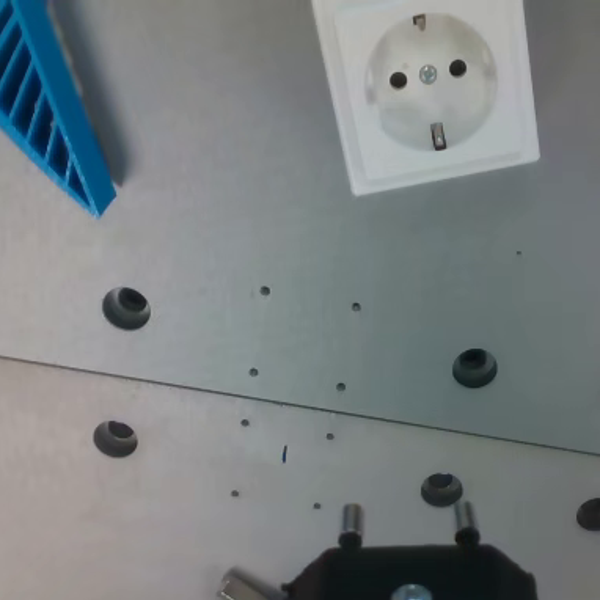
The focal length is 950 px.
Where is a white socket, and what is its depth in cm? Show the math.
Location: (429, 79)
Edge pixels: (332, 98), (528, 61)
Span in the image = √((528 - 332)² + (98 - 61)²) = 199 px
Real span ≈ 6.0 cm
Distance from the camera = focal length × real span / span in the image = 950 × 6.0 / 199 = 28.6 cm
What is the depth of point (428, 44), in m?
0.294
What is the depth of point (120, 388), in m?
0.392
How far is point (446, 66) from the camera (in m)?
0.302
